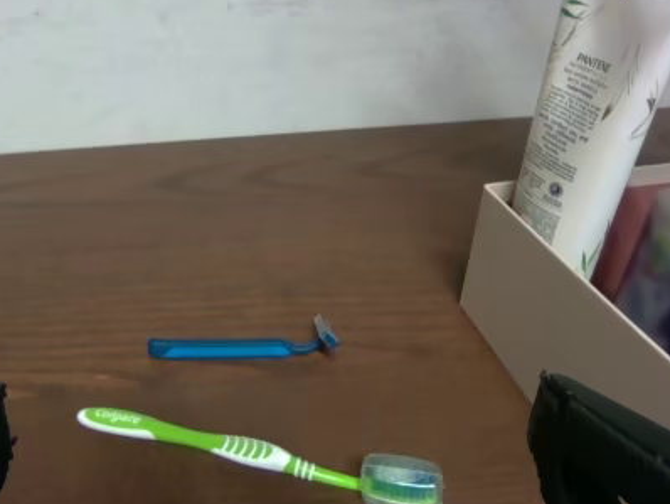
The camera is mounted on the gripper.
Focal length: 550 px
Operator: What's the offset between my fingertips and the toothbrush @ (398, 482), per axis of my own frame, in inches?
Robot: 2.5 right, 5.8 down, 3.8 forward
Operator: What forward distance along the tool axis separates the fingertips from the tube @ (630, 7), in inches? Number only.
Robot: 7.0
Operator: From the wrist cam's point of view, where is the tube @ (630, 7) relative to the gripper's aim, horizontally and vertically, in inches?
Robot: 6.3 right, 1.9 up
